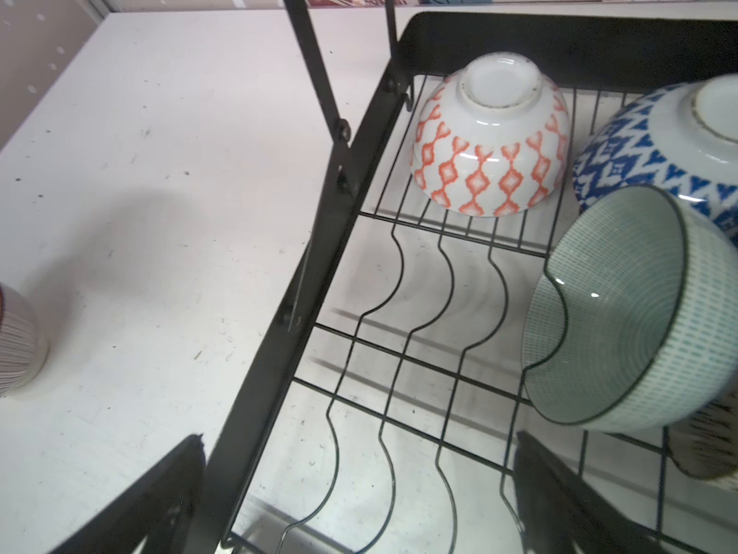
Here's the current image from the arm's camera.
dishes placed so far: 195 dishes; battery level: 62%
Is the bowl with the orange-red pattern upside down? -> Yes, it is resting upside down.
What's the depth to the grey-striped bowl located at (10, 336)? -> about 23.1 cm
At what distance from the camera does the teal-green bowl located at (628, 312) appear? -> about 16.7 cm
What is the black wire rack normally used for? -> It is normally used for holding dishes while they dry or are stored.
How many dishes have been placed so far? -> So far, 195 dishes have been placed.
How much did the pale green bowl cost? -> Can't tell from the photo.
